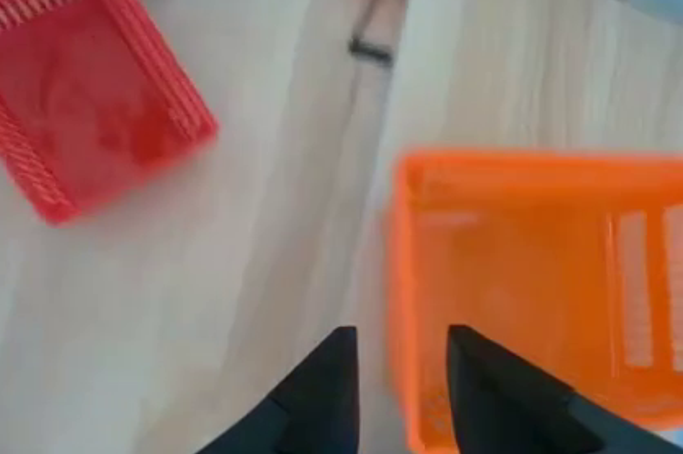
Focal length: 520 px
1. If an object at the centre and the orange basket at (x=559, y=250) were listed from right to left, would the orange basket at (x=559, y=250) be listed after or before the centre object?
before
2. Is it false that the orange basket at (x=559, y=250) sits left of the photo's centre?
yes
